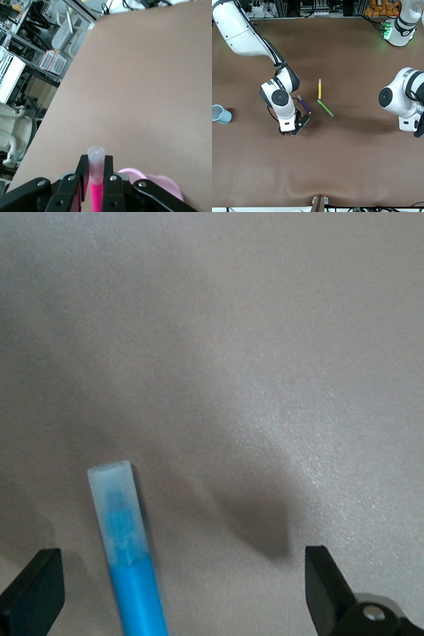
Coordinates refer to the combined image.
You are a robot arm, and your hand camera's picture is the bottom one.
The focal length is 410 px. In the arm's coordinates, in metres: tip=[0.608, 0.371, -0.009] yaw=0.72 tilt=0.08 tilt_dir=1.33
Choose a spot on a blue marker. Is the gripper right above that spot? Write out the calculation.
Blue marker: pixel (132, 579)
Spot straight below the gripper: (184, 554)
Error right in the image ≈ -0.018 m
Error up in the image ≈ 0.000 m
Image right, in the arm's axes = (cos(yaw), sin(yaw)) = (cos(0.72), sin(0.72)) = (0.752, 0.659)
Image up, in the arm's axes = (-sin(yaw), cos(yaw)) = (-0.659, 0.752)
Move = error right × image right + error up × image up = -0.018 × (0.752, 0.659) + 0.000 × (-0.659, 0.752) = (-0.014, -0.012) m
Goal = tip + move = (0.608, 0.371) + (-0.014, -0.012) = (0.594, 0.359) m
Distance to move = √((-0.014)² + (-0.012)²) = 0.018 m
Lined up (within 0.02 m)? 0.018 < 0.02, so yes
